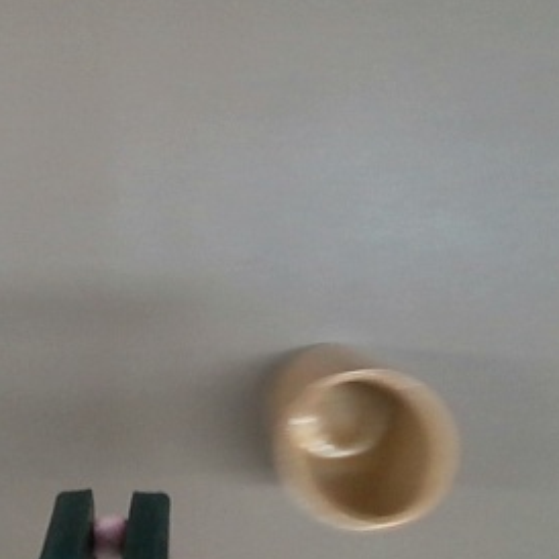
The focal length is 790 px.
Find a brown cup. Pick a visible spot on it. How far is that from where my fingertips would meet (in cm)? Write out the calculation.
Where the fingertips would meet: at (112, 535), depth: about 16.4 cm
Brown cup: at (366, 437), depth: about 50.4 cm
Ahead = object depth - fingertip depth = 50.4 - 16.4 = 34.0 cm
Right of the fingertips: about 14.0 cm
Down from the fingertips: about 6.1 cm
Straight-line distance = sqrt(ahead^2 + right^2 + down^2) = sqrt(34.0^2 + 14.0^2 + 6.1^2) = 37.3 cm
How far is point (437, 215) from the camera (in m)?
0.517
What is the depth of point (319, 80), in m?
0.524
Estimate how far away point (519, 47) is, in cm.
51.4
